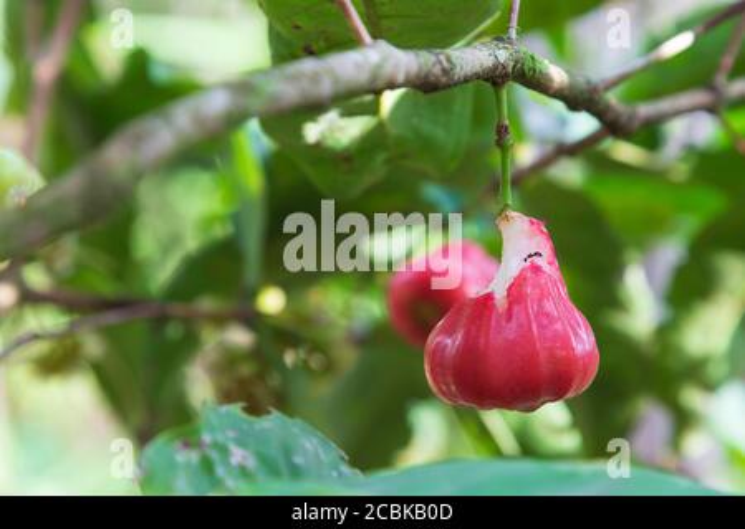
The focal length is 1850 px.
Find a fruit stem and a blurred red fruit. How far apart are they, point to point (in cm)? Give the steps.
Fruit stem: pixel (504, 144), depth ≈ 44.7 cm
Blurred red fruit: pixel (436, 286), depth ≈ 65.3 cm
Offset across the image ≈ 3.8 cm
Depth offset = 65.3 - 44.7 = 20.6 cm
Straight-line distance = √(offset across the image² + depth offset²) = √(3.8² + 20.6²) = 20.9 cm
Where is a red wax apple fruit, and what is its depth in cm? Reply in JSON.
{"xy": [514, 333], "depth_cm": 45.7}
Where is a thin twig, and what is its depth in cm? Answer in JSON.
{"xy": [560, 154], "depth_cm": 64.2}
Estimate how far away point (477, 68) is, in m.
0.42
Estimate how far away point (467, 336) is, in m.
0.46
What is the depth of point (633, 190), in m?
0.80
